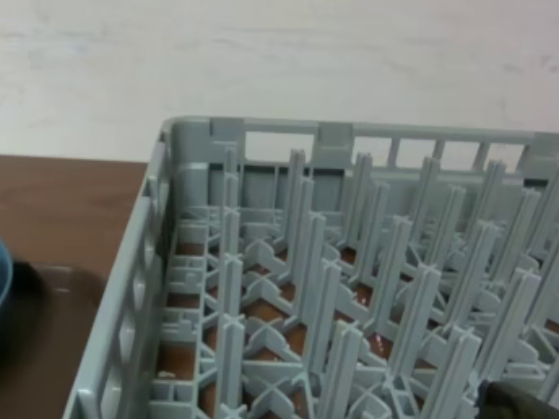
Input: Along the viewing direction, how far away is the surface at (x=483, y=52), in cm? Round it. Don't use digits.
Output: Fifty-seven centimetres.
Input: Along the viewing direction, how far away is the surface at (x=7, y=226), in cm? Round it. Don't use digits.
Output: Forty-five centimetres.
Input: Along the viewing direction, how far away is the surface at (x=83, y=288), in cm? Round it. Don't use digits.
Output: Thirty-eight centimetres.
